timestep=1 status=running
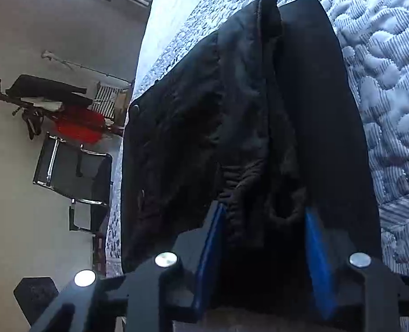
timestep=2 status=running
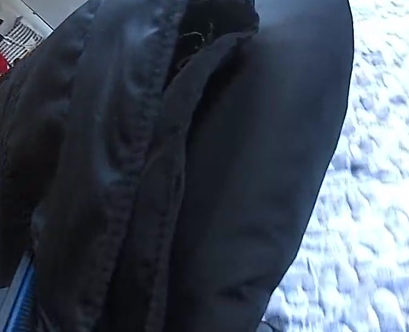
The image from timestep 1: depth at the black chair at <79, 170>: 2.10 metres
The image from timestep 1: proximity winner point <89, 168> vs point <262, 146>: Point <262, 146>
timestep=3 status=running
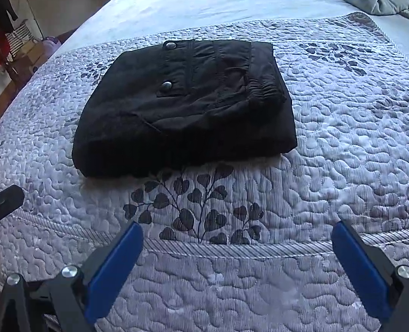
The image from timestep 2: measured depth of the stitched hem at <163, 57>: 0.08 metres
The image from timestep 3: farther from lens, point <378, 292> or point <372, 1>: Point <372, 1>
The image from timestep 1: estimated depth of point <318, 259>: 0.08 metres
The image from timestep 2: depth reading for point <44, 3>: 2.49 metres
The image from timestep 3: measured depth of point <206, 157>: 0.32 metres
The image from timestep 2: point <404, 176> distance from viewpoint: 0.28 metres
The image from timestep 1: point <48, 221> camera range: 2.17 metres
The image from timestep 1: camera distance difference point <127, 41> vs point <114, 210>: 1.66 metres
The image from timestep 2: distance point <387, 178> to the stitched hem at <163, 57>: 0.27 metres
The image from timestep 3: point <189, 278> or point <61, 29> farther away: Point <61, 29>
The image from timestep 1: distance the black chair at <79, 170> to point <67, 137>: 0.44 metres
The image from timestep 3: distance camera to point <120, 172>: 0.34 metres
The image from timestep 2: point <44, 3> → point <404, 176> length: 2.88 metres
